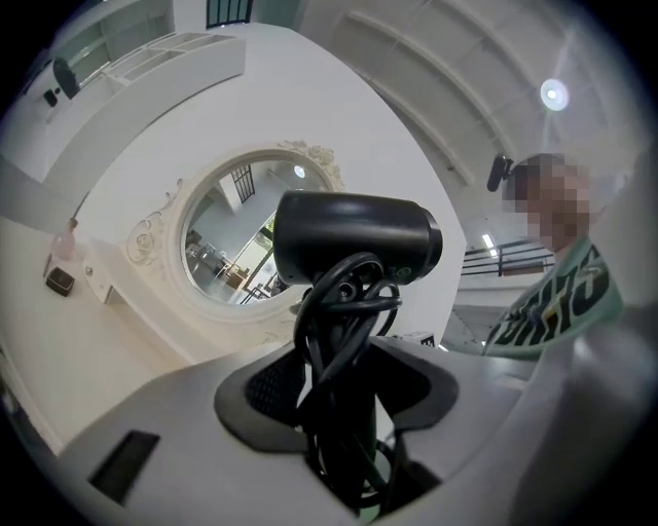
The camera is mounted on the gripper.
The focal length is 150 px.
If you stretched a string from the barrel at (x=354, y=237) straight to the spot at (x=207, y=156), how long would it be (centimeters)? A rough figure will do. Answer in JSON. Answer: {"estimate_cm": 63}
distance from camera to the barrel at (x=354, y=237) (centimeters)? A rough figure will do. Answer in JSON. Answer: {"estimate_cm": 10}
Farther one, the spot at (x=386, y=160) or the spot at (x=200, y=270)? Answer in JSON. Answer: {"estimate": "spot at (x=386, y=160)"}
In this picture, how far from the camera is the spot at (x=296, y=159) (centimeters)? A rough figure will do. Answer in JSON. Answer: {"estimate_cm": 52}
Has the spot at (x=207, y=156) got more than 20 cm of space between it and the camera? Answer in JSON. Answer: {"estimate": true}
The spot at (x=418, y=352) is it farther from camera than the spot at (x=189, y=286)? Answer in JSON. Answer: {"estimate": false}
